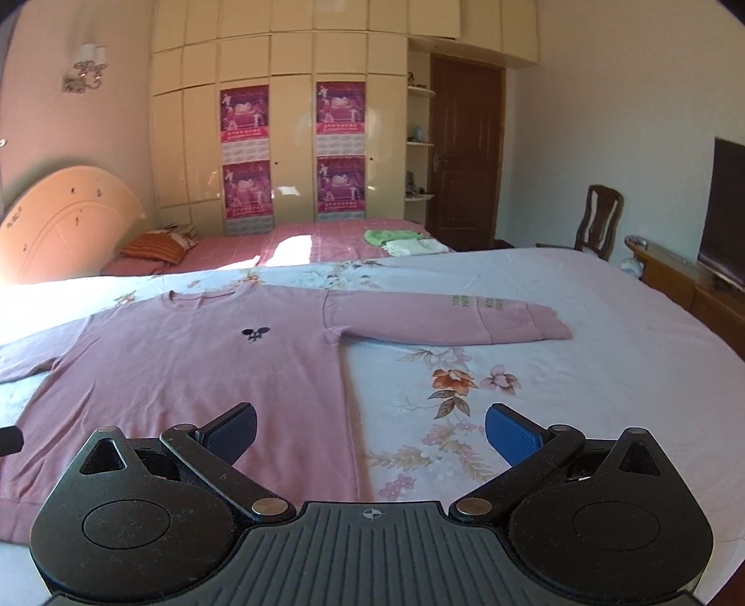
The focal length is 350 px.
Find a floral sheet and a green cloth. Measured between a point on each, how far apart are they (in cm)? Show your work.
Floral sheet: pixel (637, 362), depth ≈ 37.7 cm
Green cloth: pixel (376, 236), depth ≈ 176.6 cm
Offset in the image plane ≈ 60.8 cm
Depth offset = 176.6 - 37.7 = 138.9 cm
Total distance = √(offset in the image plane² + depth offset²) = √(60.8² + 138.9²) = 151.6 cm
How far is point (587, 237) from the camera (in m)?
2.288
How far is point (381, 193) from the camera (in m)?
2.606
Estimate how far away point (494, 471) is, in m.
0.258
